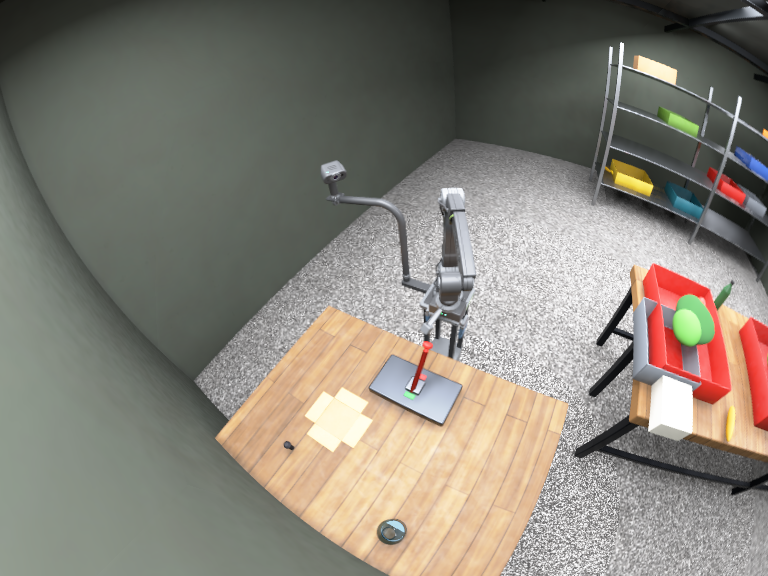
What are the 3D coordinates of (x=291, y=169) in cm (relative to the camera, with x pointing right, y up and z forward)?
(-82.1, 105.1, 234.8)

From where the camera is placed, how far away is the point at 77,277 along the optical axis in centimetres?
76.9

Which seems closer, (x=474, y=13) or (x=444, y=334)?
(x=444, y=334)

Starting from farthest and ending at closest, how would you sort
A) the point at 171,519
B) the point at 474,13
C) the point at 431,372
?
the point at 474,13 → the point at 431,372 → the point at 171,519

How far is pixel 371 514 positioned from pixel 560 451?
135.1cm

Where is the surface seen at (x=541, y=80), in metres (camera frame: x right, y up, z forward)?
(2.724, 3.589, 3.611)

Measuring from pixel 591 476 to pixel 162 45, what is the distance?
12.458 ft

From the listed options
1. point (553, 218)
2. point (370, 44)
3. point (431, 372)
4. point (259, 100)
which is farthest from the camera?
point (553, 218)

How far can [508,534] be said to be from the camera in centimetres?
64.3

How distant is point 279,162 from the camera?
220.7 cm

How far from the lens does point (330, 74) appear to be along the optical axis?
2237mm

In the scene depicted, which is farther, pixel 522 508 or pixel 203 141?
pixel 203 141

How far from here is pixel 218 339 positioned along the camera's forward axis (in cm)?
221.9

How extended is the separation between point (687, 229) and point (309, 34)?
18.639 feet

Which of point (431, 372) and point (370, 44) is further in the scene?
point (370, 44)

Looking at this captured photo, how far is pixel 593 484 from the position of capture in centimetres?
118.3

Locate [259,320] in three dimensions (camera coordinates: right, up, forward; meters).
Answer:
(-1.134, -0.296, 2.475)

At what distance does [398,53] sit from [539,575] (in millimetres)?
5101

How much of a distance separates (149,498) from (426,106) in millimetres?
4988

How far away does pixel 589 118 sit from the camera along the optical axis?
356.1 cm

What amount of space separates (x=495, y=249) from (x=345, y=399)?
228.8 cm

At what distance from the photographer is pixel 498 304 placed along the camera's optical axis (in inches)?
90.48

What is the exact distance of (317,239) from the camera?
2.971m
